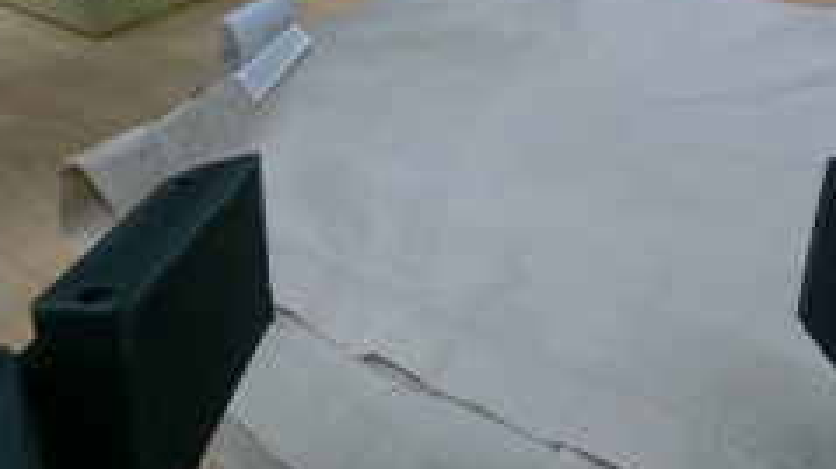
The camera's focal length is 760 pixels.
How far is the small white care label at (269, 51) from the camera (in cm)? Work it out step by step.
True size ≈ 2.2 cm
Endpoints: (246, 5), (282, 77)
Size in the image = √((282 - 246)² + (77 - 5)²) = 80 px
Depth = focal length · true size / size in the image = 760 · 2.2 / 80 = 20.9 cm
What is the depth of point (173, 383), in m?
0.07
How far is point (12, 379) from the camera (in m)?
0.06
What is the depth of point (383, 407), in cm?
13.5
